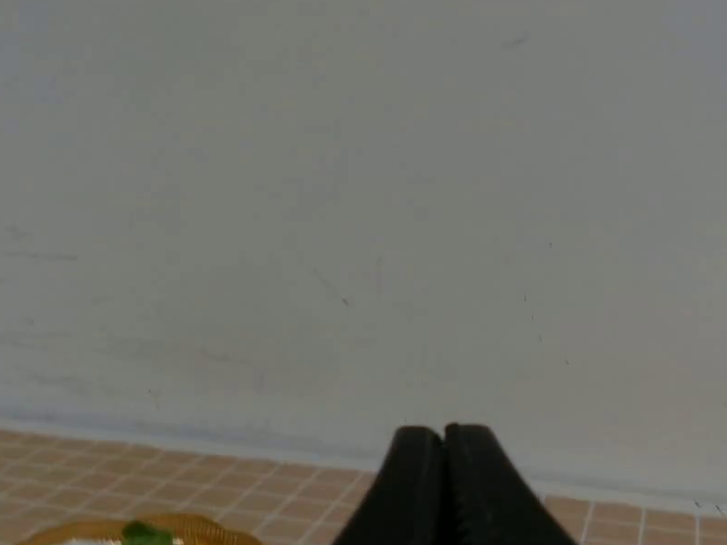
### Checking: how far is the surface at (x=709, y=137) from my camera right now?
67.2 cm

### How far from the camera would you say the surface at (x=416, y=58) is?
73.3 cm

### quick check: the surface at (x=437, y=512) or the surface at (x=704, y=417) closer to cam?
The surface at (x=437, y=512)

### Measure how far the surface at (x=419, y=331) and the surface at (x=704, y=417) are from each other.
27.4 cm

### Depth estimate for the surface at (x=174, y=83), please.
81.4 cm

